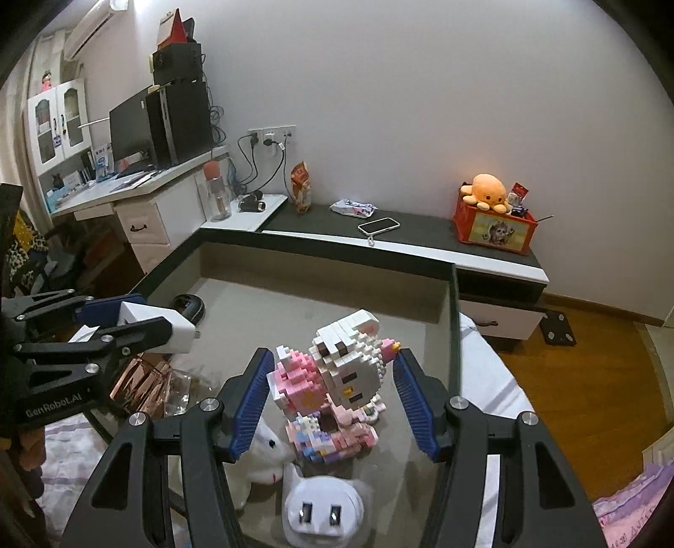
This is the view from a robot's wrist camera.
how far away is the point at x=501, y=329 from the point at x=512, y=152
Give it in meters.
Straight line: 0.765 m.
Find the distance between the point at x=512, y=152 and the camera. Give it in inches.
Its depth is about 31.4 in.
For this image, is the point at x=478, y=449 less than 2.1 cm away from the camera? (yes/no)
no
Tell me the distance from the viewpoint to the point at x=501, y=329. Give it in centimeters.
Roughly 92.0 cm from the viewpoint.
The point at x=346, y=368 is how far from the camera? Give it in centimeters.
About 9.4 cm.
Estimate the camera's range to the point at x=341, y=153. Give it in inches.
It's 40.1 in away.
